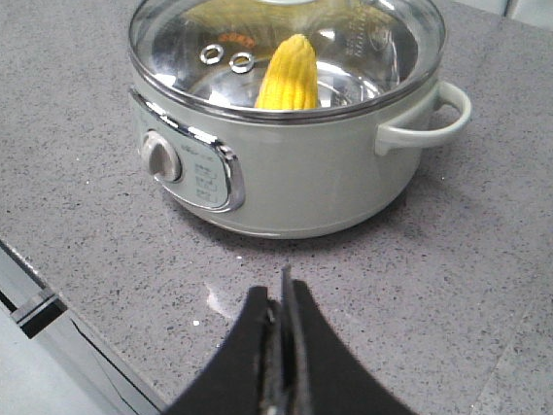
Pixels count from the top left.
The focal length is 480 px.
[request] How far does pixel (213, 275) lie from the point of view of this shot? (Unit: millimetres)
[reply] 375
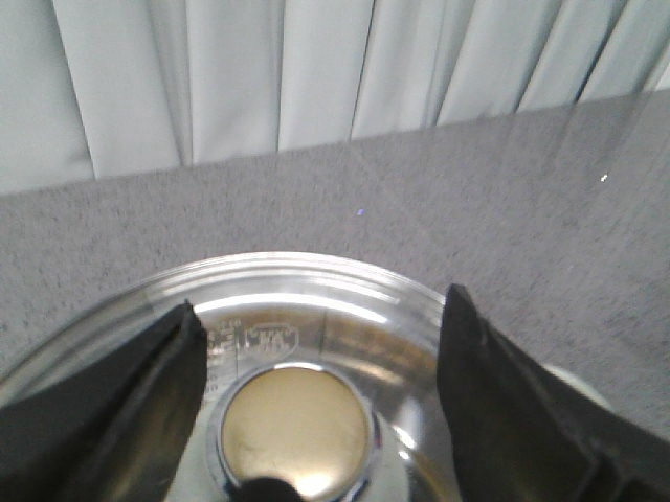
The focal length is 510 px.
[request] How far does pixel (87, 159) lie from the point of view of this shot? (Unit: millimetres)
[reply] 489
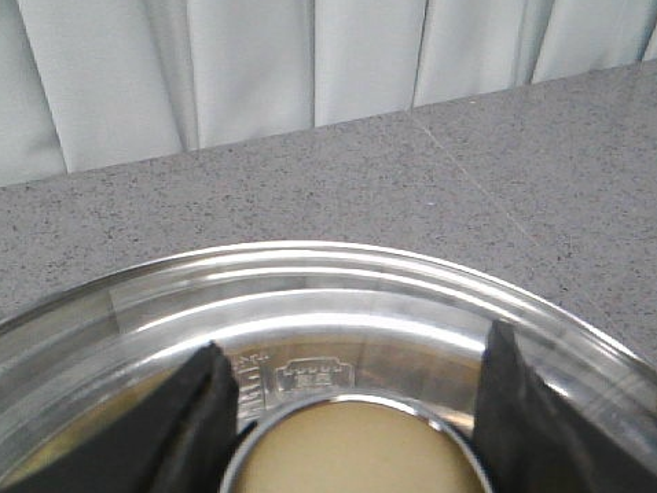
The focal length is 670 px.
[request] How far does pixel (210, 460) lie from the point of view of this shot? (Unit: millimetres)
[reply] 102
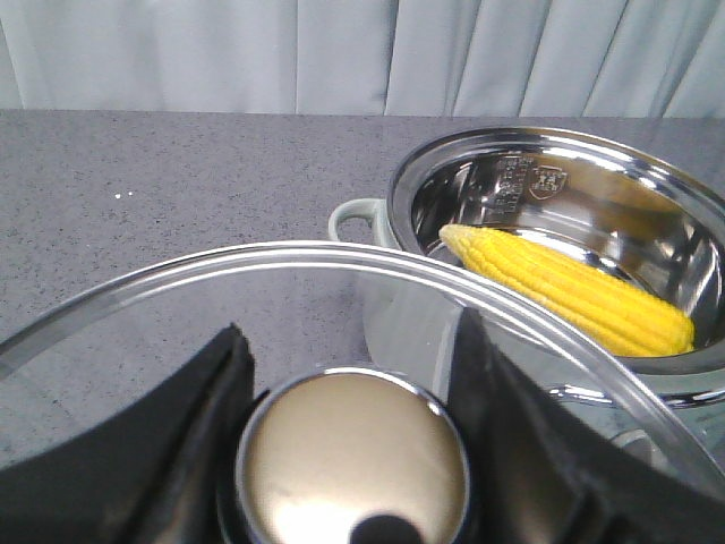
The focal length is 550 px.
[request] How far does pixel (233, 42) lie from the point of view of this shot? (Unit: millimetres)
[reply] 646
